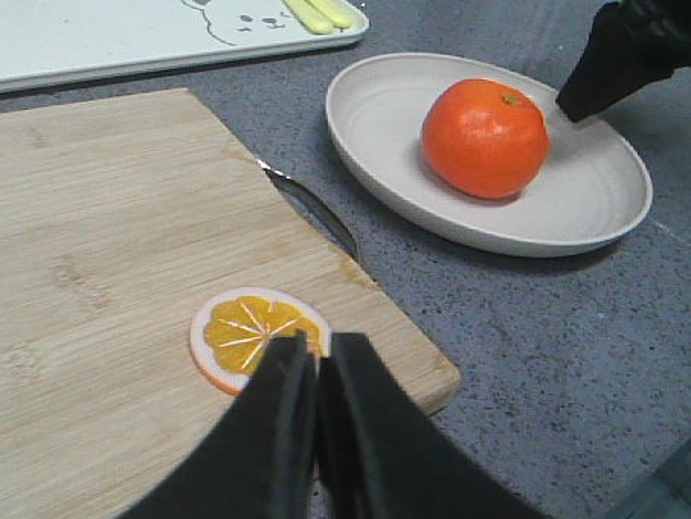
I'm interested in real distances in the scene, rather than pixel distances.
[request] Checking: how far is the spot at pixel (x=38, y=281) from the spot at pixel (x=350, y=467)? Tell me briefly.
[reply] Approximately 242 mm.
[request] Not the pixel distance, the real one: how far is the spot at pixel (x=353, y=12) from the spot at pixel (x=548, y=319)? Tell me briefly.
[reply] The distance is about 318 mm.
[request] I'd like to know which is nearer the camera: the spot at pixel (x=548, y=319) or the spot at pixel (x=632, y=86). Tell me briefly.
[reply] The spot at pixel (x=548, y=319).
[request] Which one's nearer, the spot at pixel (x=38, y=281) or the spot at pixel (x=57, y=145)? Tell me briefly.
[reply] Should be the spot at pixel (x=38, y=281).
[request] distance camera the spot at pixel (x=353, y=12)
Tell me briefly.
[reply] About 582 mm.
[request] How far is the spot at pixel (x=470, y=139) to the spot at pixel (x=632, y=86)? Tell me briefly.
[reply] It's about 120 mm.
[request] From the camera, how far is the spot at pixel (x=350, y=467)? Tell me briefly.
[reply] It's 94 mm away.
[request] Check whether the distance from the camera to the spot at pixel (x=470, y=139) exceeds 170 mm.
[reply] Yep
